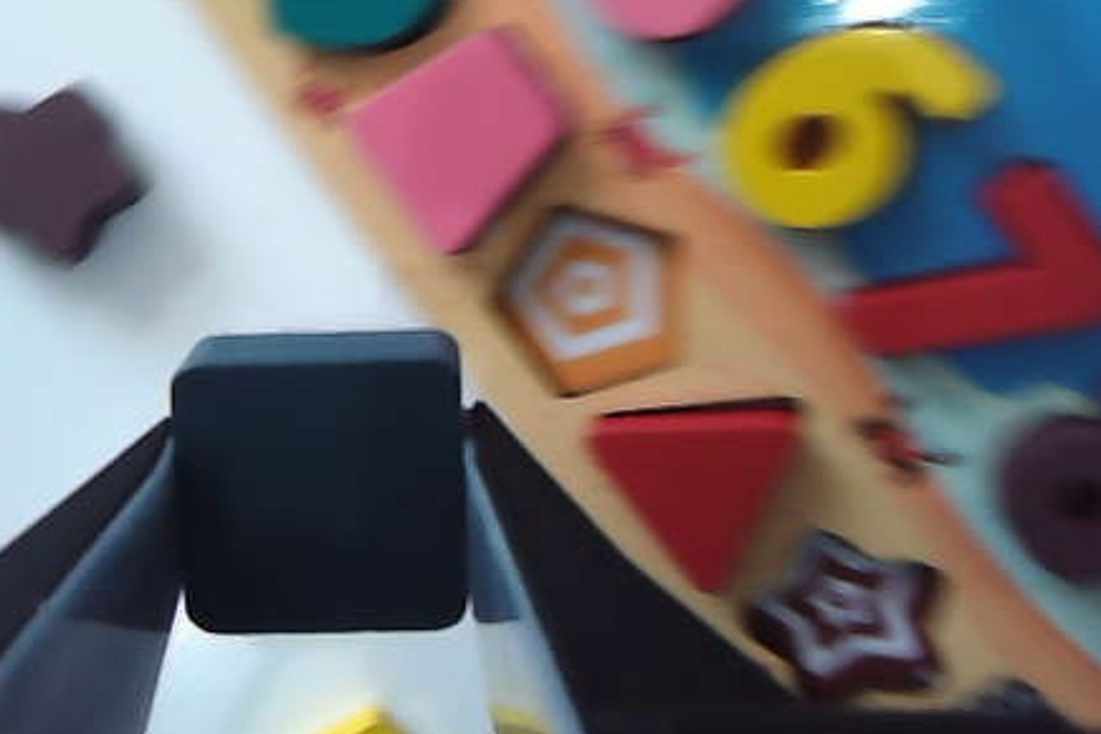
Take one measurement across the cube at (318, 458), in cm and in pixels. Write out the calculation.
Actual size ≈ 3.4 cm
Edges: (315, 332), (323, 633)
Size in the image = √((323 − 315)² + (633 − 332)²) = 301 px
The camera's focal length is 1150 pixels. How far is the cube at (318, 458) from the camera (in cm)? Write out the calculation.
Distance from the camera = focal length × actual size ÷ size in the image = 1150 × 3.4 ÷ 301 = 13.0 cm
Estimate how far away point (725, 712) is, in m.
0.071
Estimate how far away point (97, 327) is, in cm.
23.1
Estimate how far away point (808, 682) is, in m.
0.212
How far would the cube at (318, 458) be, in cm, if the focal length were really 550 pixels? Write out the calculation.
Distance from the camera = focal length × actual size ÷ size in the image = 550 × 3.4 ÷ 301 = 6.2 cm
